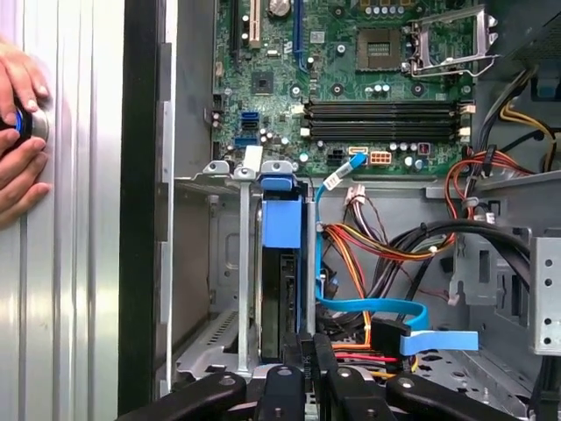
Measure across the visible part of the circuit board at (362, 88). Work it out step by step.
True size ≈ 24.4 cm
Endpoints: (214, 88), (472, 88)
Apparent size = 472 - 214 = 258 px
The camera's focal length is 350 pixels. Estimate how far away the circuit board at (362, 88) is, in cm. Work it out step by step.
Depth = focal length · true size / apparent size = 350 · 24.4 / 258 = 33.1 cm
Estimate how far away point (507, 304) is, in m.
0.322
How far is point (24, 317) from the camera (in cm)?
37.8
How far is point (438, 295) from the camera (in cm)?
33.3
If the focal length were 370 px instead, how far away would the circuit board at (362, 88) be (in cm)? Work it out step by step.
Depth = focal length · true size / apparent size = 370 · 24.4 / 258 = 35.0 cm
